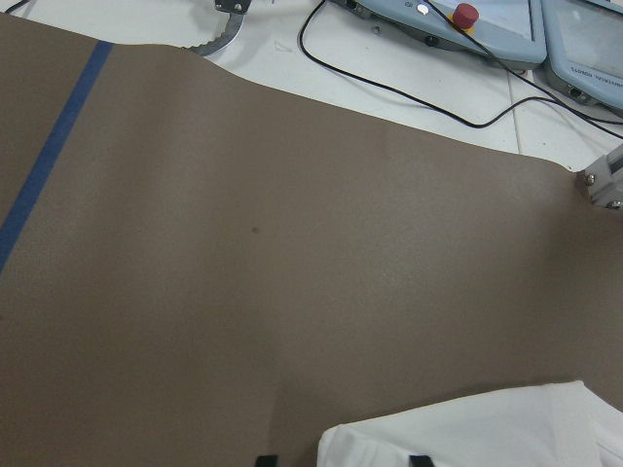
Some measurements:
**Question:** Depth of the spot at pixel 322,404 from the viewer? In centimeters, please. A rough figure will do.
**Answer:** Approximately 23 centimeters.

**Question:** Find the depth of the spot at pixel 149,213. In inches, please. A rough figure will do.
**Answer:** Roughly 10 inches.

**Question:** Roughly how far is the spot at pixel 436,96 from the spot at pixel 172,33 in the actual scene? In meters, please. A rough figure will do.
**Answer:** I'd say 0.30 meters.

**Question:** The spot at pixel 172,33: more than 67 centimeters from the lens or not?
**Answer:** no

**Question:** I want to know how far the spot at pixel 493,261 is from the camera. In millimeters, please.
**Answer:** About 302 millimeters from the camera.

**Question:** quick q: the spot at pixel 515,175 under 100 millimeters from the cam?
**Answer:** no

